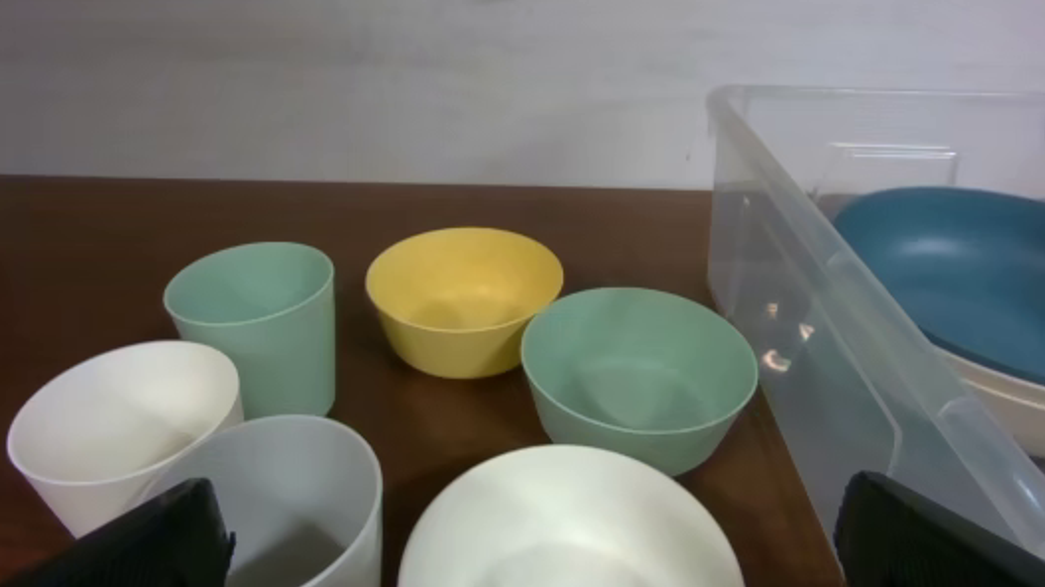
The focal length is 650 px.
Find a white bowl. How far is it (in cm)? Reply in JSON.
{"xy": [566, 548], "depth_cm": 27.4}
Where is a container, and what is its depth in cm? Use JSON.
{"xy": [875, 409], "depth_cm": 23.0}
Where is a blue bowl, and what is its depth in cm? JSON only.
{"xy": [1028, 284], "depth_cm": 41.8}
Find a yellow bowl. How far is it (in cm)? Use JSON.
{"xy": [464, 280], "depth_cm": 44.6}
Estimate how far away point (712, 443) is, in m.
0.306
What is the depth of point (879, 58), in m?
0.559
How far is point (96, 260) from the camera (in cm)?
49.6
